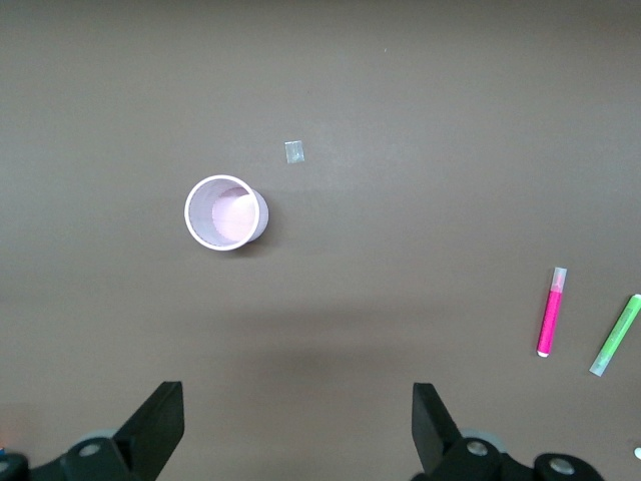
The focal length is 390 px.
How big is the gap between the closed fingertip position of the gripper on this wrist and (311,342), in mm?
413

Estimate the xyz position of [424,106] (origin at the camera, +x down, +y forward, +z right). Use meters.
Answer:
(-0.192, 0.537, 0.139)

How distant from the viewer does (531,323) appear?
564mm

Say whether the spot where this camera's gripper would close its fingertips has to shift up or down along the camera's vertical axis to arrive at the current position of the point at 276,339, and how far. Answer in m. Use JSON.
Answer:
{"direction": "down", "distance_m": 0.076}

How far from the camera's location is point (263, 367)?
0.57 metres

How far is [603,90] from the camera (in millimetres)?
532

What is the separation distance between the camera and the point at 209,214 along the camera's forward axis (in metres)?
0.54

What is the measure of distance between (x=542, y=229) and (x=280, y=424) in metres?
0.48

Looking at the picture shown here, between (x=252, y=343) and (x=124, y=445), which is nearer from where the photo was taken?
(x=124, y=445)

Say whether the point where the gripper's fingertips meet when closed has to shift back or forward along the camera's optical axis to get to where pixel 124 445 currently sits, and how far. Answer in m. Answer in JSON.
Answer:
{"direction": "back", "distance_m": 0.051}

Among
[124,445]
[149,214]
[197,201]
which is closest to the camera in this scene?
[124,445]

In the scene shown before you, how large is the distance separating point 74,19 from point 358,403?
67.6cm

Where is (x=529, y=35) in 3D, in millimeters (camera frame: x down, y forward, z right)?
(-286, 526, 282)

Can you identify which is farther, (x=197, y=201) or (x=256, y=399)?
(x=256, y=399)

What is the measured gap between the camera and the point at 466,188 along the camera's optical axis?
547 mm

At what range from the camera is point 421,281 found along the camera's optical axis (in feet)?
1.84

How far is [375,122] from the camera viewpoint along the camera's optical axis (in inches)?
21.24

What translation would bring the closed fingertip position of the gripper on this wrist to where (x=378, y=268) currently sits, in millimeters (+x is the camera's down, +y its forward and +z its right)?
(-29, 394, 88)

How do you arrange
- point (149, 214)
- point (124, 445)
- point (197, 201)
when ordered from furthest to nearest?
point (149, 214) > point (197, 201) > point (124, 445)

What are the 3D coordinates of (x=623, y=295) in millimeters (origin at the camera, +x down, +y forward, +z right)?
(73, 558, 435)

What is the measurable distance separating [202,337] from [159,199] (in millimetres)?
209

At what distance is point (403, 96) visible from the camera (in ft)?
1.76

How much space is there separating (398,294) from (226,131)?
0.34m

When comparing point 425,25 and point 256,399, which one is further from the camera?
point 256,399

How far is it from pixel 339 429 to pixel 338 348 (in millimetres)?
127

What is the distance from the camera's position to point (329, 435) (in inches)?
22.96

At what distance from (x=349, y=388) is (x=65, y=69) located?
60.7cm
